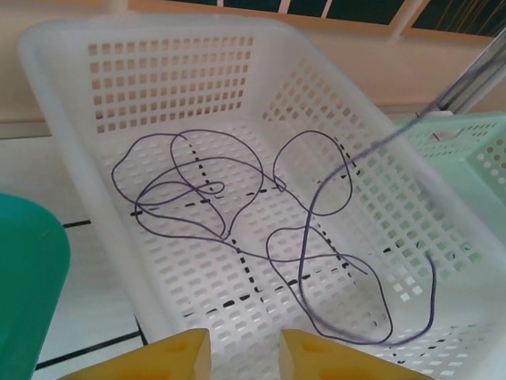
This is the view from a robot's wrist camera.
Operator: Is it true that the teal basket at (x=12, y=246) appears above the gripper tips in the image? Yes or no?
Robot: Yes.
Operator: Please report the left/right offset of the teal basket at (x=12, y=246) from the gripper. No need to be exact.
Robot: In the left-right direction, the teal basket at (x=12, y=246) is displaced from the claw by 12cm left.
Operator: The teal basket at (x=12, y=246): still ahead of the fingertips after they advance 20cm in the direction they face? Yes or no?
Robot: No
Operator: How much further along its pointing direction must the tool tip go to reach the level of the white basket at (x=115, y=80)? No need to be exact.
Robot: The gripper's remaining advance to be level with the white basket at (x=115, y=80) is 25cm.
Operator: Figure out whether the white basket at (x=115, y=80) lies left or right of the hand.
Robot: Horizontally, the white basket at (x=115, y=80) is offset from the gripper to the left.
